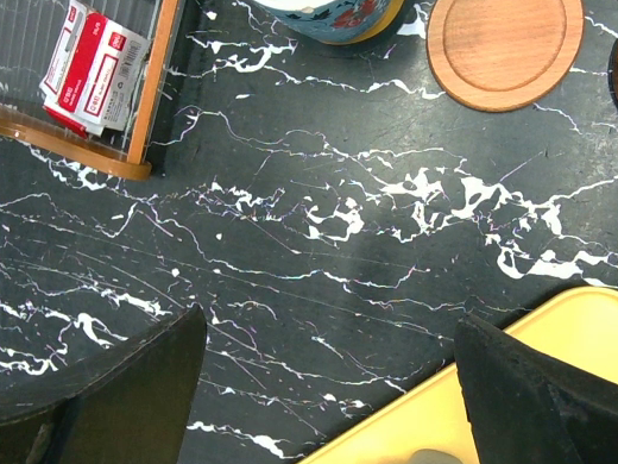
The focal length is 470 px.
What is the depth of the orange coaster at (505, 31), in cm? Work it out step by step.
Real size ≈ 8.7 cm
Edge pixels: (428, 42), (580, 42)
Size in pixels = 580 - 428 = 152 px
Depth = focal length · real size / size in pixels = 470 · 8.7 / 152 = 26.9 cm
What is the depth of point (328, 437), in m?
0.357
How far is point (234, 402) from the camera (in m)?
0.371
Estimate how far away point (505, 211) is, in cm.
29.9
